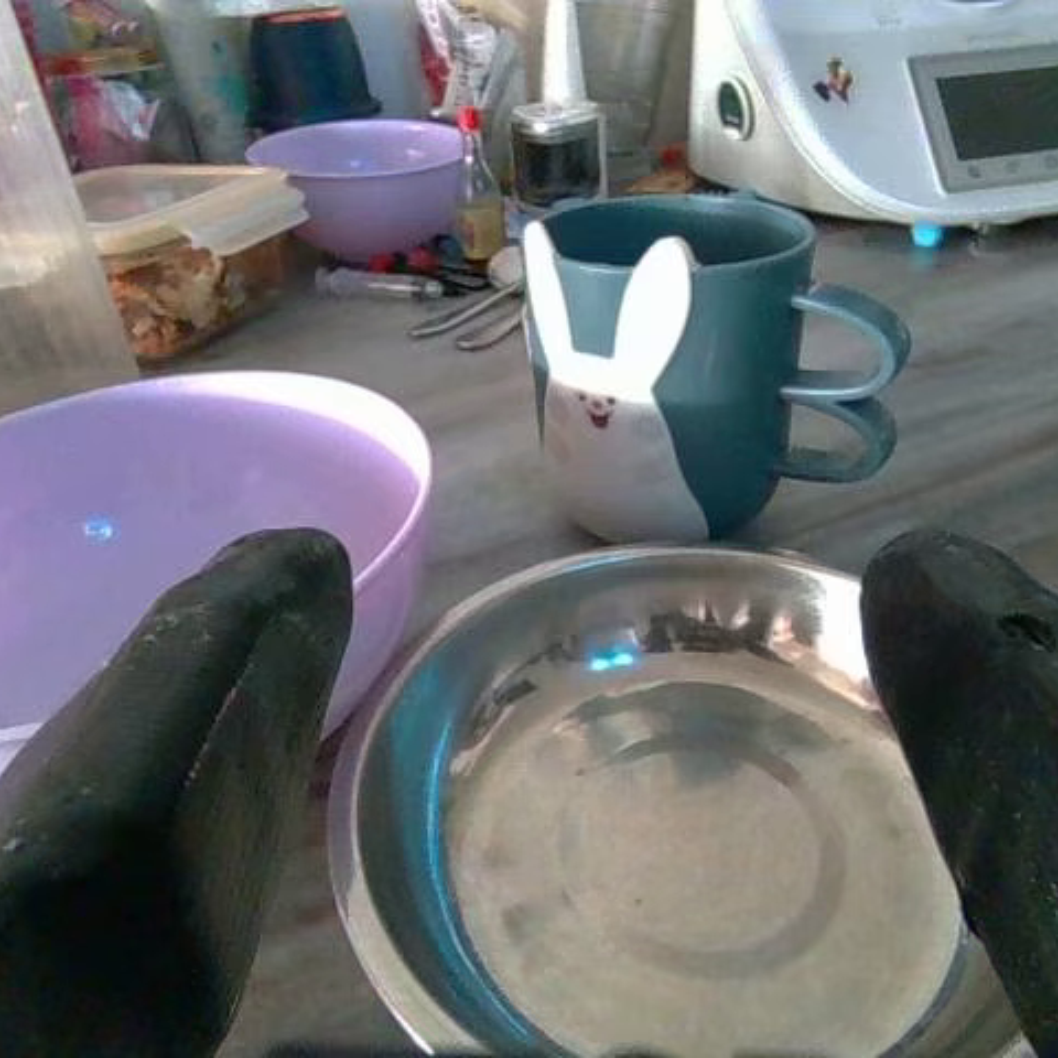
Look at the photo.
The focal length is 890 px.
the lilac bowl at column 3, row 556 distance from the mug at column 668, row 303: 18.0 cm
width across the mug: 9.9 cm
